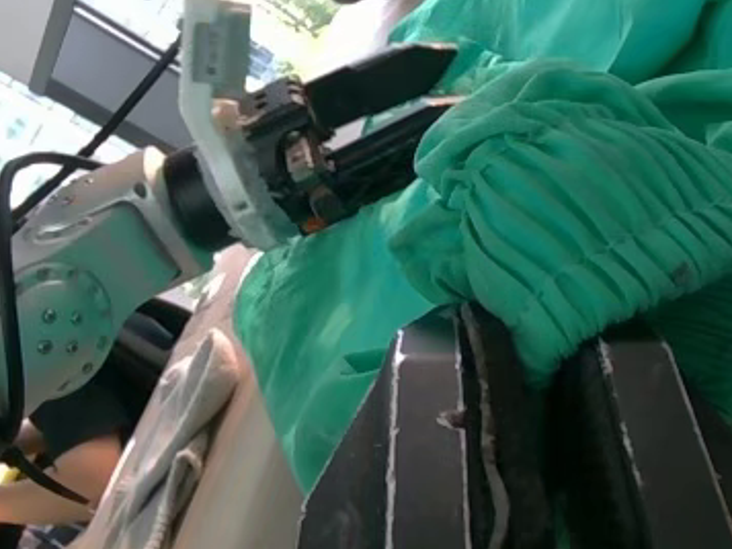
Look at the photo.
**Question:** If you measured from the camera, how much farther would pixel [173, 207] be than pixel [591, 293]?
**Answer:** 25.1 cm

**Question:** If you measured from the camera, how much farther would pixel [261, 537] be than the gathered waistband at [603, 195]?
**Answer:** 23.3 cm

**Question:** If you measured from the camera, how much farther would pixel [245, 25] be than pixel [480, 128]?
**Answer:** 19.1 cm

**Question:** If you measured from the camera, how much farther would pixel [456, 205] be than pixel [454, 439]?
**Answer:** 2.5 cm

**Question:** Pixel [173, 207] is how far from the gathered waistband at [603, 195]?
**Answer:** 26.5 cm

